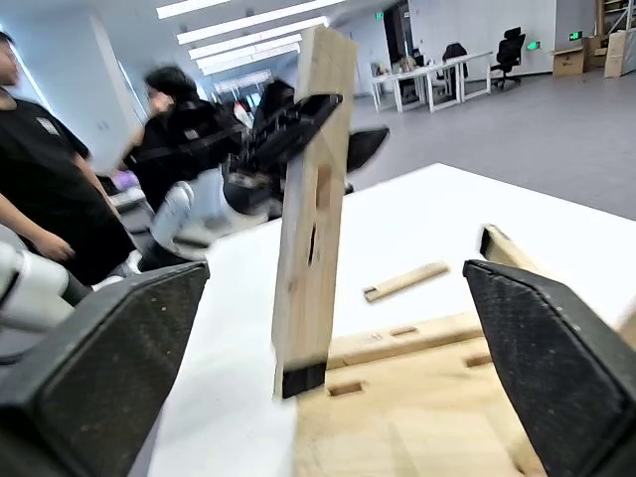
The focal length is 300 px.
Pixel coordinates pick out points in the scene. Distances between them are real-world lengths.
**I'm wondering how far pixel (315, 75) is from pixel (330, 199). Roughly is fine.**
Estimated: 0.08 metres.

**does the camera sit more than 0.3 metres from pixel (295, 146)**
No.

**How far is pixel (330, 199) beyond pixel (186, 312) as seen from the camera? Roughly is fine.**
Depth difference is 0.11 metres.

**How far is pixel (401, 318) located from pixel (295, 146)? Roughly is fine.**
It comes to 0.29 metres.

